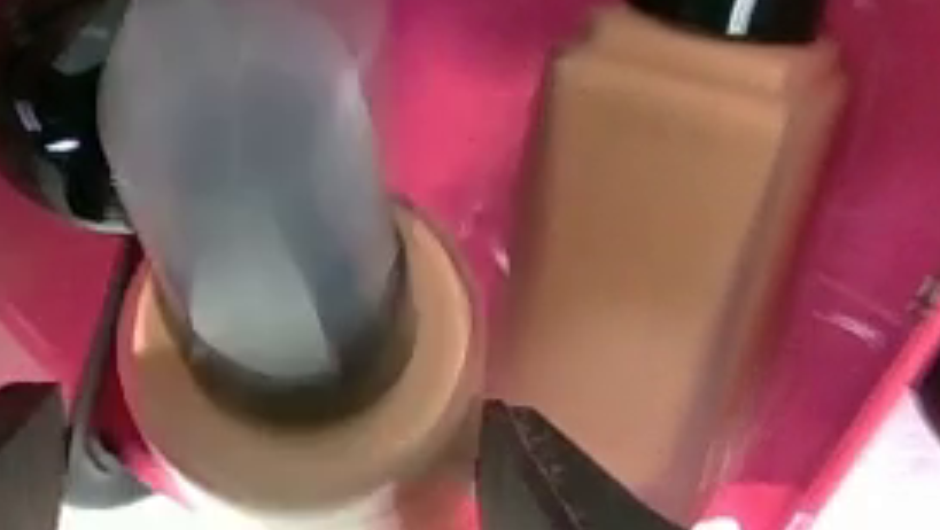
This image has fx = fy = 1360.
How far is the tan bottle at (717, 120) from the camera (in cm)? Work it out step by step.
Real size ≈ 3.3 cm
Opposite edges: (551, 67), (823, 154)
Size in pixels = √((823 - 551)² + (154 - 67)²) = 286 px
Distance = focal length × real size / size in pixels = 1360 × 3.3 / 286 = 15.7 cm
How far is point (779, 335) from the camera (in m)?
0.180
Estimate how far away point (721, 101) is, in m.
0.151
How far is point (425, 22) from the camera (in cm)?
20.4
